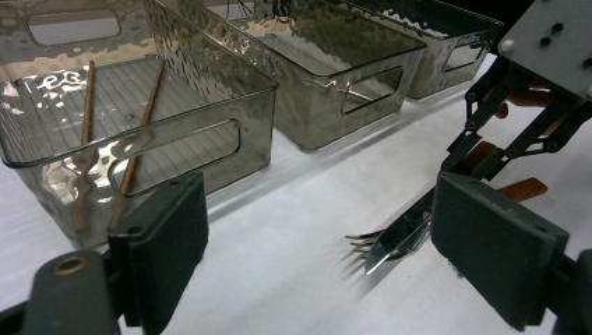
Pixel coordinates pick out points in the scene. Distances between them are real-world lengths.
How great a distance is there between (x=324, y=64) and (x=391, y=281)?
12.54 inches

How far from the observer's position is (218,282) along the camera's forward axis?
0.182m

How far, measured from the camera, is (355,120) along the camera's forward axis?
29.5 cm

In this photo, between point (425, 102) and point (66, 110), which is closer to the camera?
point (66, 110)

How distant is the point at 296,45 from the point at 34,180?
1.287 feet

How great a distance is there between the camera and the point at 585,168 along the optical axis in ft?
1.005

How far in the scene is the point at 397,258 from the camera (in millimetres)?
206

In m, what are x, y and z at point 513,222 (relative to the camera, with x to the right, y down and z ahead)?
(0.048, 0.012, 0.067)

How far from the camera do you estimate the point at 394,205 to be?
9.53 inches

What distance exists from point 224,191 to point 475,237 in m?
0.188

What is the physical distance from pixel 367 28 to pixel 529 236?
0.340 meters

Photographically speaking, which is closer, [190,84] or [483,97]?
[483,97]

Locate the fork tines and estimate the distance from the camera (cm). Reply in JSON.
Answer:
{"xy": [359, 244], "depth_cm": 21.1}

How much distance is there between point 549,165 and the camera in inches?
11.93

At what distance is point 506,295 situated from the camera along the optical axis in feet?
0.228

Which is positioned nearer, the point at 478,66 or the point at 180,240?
the point at 180,240

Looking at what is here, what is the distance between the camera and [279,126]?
0.295 m

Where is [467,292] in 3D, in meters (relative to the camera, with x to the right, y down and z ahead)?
(0.109, 0.080, 0.192)
